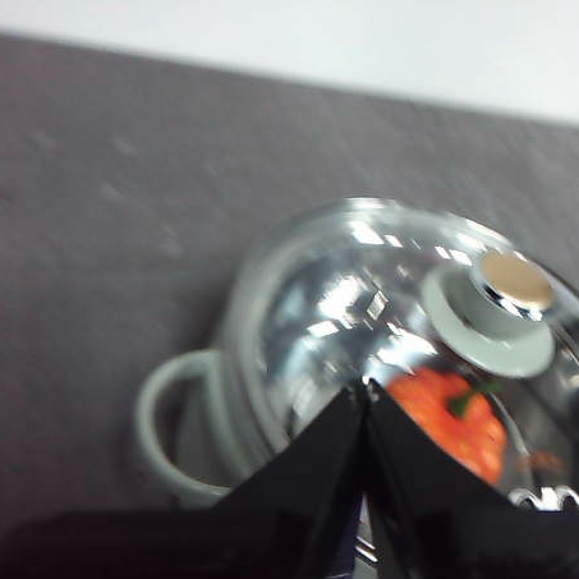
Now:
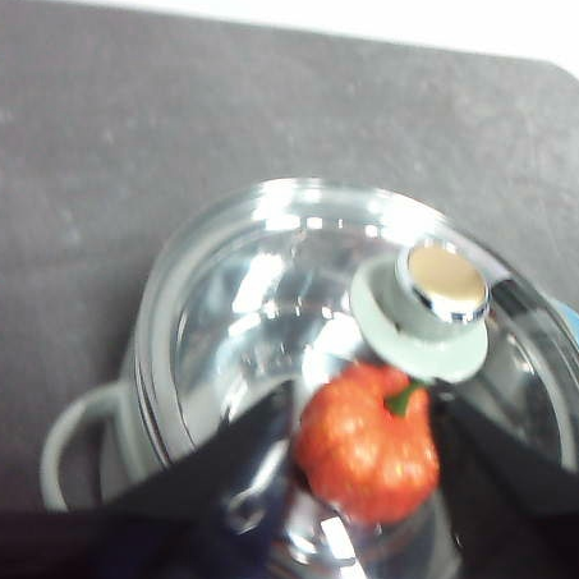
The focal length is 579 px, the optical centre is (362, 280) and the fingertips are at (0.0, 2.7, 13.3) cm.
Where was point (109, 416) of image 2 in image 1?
[199, 378]
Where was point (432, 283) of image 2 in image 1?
[502, 283]
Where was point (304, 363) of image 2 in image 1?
[370, 370]
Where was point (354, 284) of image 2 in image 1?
[427, 286]
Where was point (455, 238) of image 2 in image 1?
[526, 259]
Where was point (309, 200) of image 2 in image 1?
[388, 219]
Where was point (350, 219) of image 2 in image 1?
[424, 239]
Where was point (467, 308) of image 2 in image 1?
[533, 307]
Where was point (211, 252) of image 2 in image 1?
[298, 256]
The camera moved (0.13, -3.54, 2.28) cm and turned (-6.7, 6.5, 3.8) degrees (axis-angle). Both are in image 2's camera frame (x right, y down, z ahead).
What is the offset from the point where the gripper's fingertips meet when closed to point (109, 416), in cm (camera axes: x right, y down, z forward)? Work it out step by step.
Match in image 1: (199, 378)
Lens distortion: small
With the camera's turn undone = (199, 378) rotated by (6.7, -6.5, -3.8) degrees = (133, 325)
Shift in y = 325 - 416 = -91 px
Pixels from centre = 325 - 280 = 45 px
Depth = (focal length * move down - pixels from centre * move ahead) / shift = (579 * (-3.54) - 45 * 2.28) / (-91) = (-2049.66 - 102.6) / (-91) = -2152.26 / (-91) = 23.7 cm
Right of the camera = (x - centre x) * depth / focal length = (109 - 362) * 23.7 / 579 = -10.4 cm
Down from the camera = (y - centre y) * depth / focal length = (416 - 280) * 23.7 / 579 = 5.6 cm
From the fingertips = (right, down, depth) - fingertips = (-10.4, 5.6, 23.7) - (0.0, 2.7, 13.3) = (-10.4, 2.9, 10.4) cm
Between the fingers? no
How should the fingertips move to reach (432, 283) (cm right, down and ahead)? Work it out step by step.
Match in image 1: (502, 283)
Lens distortion: small
With the camera's turn undone = (502, 283) rotated by (6.7, -6.5, -3.8) degrees = (432, 209)
Shift in y = 209 - 283 = -74 px
Pixels from centre = 209 - 280 = -71 px
Depth = (focal length * move down - pixels from centre * move ahead) / shift = (579 * (-3.54) - (-71) * 2.28) / (-74) = (-2049.66 - (-161.88)) / (-74) = -1887.78 / (-74) = 25.5 cm
Right of the camera = (x - centre x) * depth / focal length = (432 - 362) * 25.5 / 579 = 3.1 cm
Down from the camera = (y - centre y) * depth / focal length = (283 - 280) * 25.5 / 579 = 0.1 cm
From the fingertips = (right, down, depth) - fingertips = (3.1, 0.1, 25.5) - (0.0, 2.7, 13.3) = (3.1, -2.6, 12.2) cm
Between the fingers? no
